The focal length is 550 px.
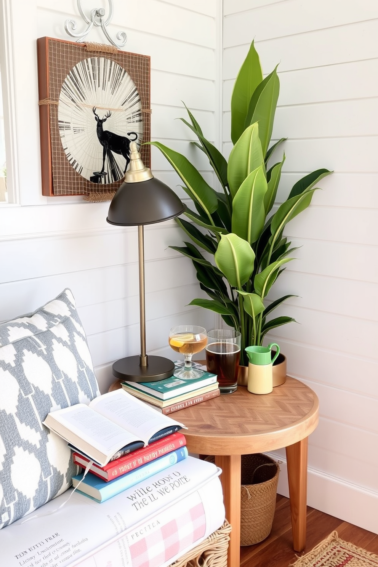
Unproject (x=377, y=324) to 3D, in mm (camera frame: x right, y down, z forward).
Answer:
(701, 153, 2043)

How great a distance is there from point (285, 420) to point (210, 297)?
2.83ft

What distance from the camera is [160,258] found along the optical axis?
2.27 meters

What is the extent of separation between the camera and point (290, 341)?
233 centimetres

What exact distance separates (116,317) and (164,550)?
3.24 ft

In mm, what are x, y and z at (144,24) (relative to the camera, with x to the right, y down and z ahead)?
(-167, -973, 2057)

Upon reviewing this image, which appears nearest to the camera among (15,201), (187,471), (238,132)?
(187,471)

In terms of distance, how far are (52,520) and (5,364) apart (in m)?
0.38

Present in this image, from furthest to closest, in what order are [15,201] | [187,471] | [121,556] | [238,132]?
[238,132] → [15,201] → [187,471] → [121,556]

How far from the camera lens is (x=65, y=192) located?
1.83 m

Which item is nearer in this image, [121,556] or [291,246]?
[121,556]

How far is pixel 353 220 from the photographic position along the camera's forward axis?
6.73 ft

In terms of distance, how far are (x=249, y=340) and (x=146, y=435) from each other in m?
0.82

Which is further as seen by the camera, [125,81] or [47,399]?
[125,81]

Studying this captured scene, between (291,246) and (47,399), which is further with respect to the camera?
(291,246)

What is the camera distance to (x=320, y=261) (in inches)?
85.6

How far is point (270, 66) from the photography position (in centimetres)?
222

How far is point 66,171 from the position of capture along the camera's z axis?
71.9 inches

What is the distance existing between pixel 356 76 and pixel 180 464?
1.46m

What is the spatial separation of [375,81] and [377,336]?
915 mm

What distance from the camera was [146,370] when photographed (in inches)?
75.8

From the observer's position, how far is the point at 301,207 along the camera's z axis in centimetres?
206

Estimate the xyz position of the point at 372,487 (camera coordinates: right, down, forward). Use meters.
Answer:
(0.71, 0.80, 2.14)
